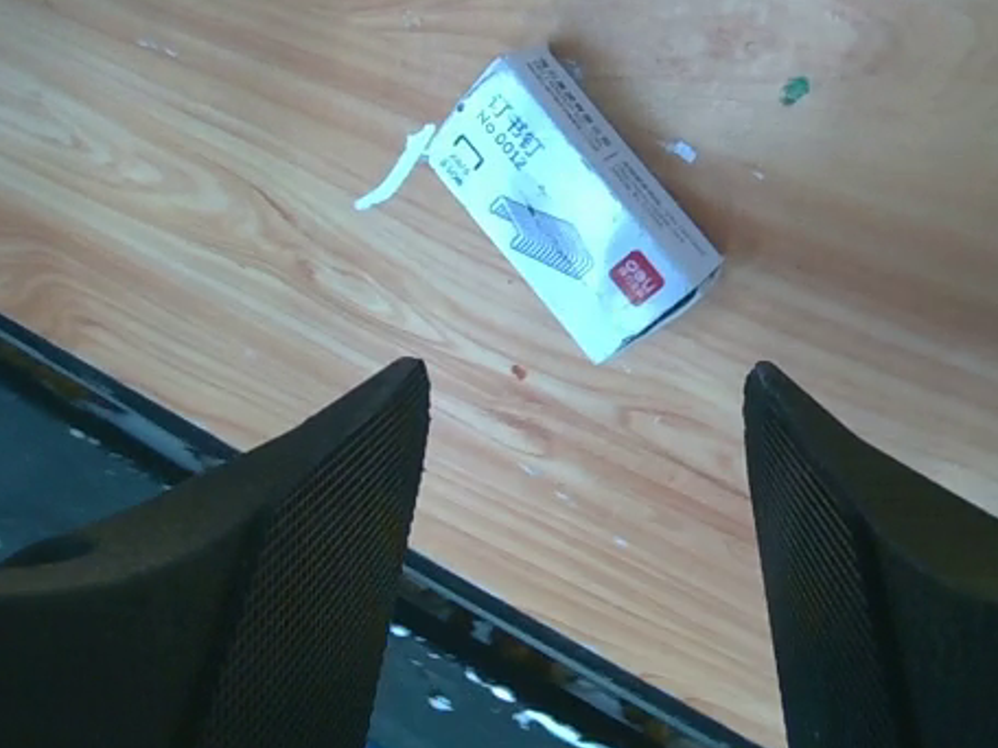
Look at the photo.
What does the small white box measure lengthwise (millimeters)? 56 mm.
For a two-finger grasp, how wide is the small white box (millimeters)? 31 mm.
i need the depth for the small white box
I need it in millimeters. 173 mm.
